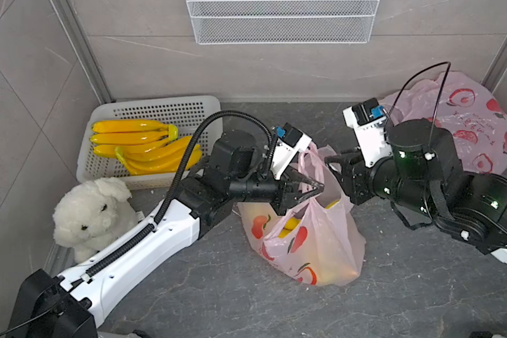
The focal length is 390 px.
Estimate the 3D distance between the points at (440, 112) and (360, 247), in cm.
47.6
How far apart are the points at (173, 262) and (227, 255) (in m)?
0.124
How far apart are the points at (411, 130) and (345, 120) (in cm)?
12.0
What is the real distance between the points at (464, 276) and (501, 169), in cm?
29.9
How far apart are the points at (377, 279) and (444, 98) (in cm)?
54.0
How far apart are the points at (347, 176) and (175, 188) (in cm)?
24.7
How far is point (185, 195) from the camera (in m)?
0.579
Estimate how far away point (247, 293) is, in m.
0.860
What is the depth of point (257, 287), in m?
0.866
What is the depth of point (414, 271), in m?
0.891
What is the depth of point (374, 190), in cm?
55.9
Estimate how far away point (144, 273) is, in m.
0.492
